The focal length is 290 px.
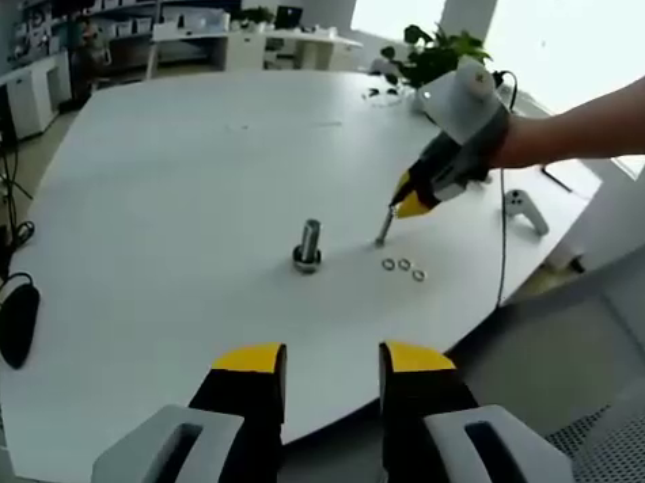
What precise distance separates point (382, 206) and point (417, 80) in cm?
64.3

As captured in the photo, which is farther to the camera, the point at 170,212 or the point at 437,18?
the point at 437,18

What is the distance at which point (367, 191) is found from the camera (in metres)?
0.493

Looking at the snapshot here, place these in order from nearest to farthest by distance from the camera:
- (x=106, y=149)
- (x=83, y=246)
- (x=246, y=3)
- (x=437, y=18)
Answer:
(x=83, y=246) → (x=106, y=149) → (x=437, y=18) → (x=246, y=3)

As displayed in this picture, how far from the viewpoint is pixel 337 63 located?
295.4 centimetres

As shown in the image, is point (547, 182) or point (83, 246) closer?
point (83, 246)

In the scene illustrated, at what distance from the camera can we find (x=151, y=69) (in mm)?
2184

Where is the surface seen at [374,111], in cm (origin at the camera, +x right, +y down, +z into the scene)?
(16.2, -40.6, 83.1)

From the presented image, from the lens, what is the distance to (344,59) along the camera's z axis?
296.2cm

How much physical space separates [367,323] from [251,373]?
0.241m

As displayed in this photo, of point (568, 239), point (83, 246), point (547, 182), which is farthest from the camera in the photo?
point (568, 239)

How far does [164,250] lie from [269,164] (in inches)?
10.00

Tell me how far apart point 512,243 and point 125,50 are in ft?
17.708

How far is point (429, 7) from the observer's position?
7.726ft

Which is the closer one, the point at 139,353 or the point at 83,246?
the point at 139,353

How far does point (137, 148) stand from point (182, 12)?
479.2 centimetres

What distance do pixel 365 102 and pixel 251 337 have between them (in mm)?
870

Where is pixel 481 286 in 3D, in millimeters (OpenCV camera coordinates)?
(232, 71, 374)

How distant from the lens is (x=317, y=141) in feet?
1.987

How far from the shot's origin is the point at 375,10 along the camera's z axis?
9.744ft

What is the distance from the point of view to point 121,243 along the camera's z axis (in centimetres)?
31.9

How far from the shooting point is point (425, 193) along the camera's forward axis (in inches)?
12.05

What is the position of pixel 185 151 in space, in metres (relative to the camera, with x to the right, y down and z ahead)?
(-0.269, -0.171, 0.496)
